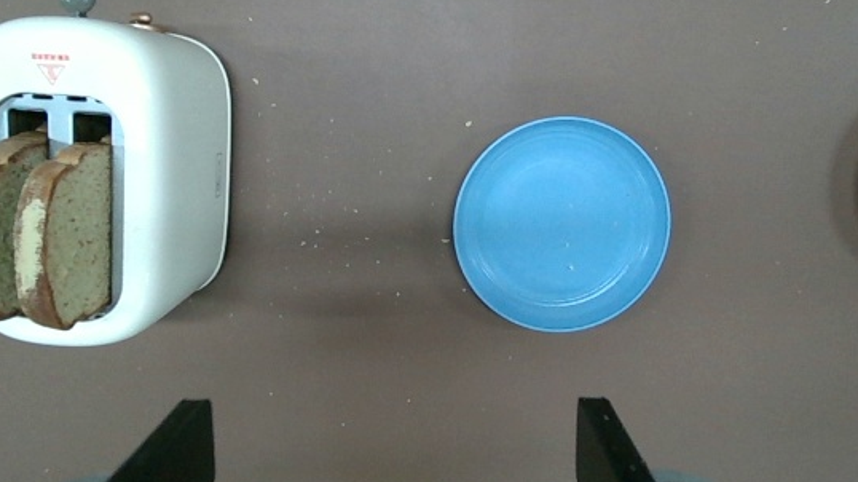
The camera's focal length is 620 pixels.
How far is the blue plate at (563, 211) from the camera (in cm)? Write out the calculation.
Actual span ≈ 19.8 cm
Opposite edges: (453, 224), (669, 224)
Apparent span = 669 - 453 = 216 px
Depth = focal length · actual span / apparent span = 620 · 19.8 / 216 = 56.8 cm
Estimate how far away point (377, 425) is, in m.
0.60
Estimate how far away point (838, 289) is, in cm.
59.9
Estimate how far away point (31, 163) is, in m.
0.39
